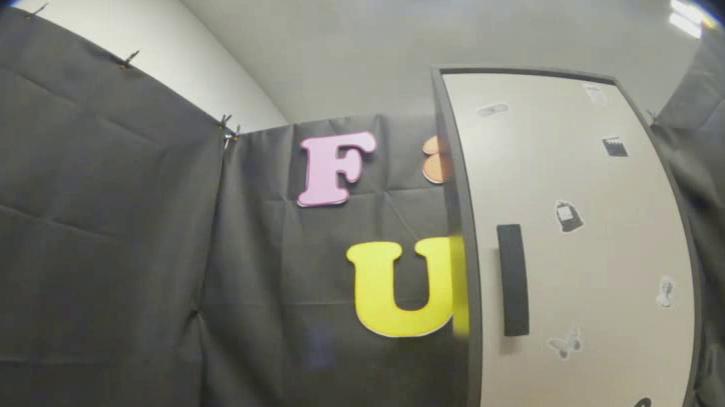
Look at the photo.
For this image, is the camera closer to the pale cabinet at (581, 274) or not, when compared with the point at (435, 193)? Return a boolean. True
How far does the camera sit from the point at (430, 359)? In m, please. Roughly 0.826 m.
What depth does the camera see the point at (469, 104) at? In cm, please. 53.3 cm.
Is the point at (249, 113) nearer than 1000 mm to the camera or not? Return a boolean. False
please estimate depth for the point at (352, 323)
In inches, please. Looks like 36.0 in.
